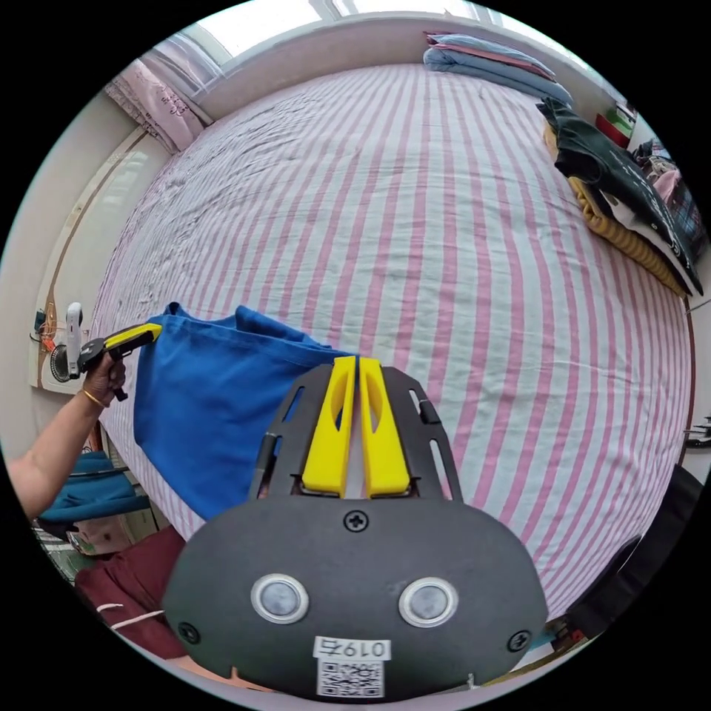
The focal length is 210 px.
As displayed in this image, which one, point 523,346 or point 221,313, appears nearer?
point 523,346

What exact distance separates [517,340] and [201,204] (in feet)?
2.259

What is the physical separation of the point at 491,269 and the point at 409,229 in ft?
0.311

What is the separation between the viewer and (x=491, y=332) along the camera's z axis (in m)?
0.159

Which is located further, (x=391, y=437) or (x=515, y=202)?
(x=515, y=202)

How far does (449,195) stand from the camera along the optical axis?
18.5cm

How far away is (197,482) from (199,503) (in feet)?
0.134

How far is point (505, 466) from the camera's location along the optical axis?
5.58 inches

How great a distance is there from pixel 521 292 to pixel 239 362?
30.8cm

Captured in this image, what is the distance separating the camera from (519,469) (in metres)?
0.136

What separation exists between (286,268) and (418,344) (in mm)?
178

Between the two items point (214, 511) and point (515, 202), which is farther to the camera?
point (214, 511)

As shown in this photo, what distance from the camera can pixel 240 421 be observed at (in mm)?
209

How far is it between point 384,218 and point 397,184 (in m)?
0.065

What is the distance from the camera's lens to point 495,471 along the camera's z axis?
144 mm

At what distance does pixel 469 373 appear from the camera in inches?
6.39

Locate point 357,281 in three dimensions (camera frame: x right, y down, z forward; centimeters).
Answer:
(-0.1, -7.9, 20.2)

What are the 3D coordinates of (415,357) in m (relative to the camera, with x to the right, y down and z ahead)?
(0.050, -0.002, 0.177)

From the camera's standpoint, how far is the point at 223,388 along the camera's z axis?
0.221m

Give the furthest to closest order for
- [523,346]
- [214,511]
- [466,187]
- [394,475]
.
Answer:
[214,511] → [466,187] → [523,346] → [394,475]

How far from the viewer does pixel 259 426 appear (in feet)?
0.665

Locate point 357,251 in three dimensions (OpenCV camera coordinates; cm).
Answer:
(-0.1, -11.8, 20.7)

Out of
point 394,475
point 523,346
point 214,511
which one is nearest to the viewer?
point 394,475
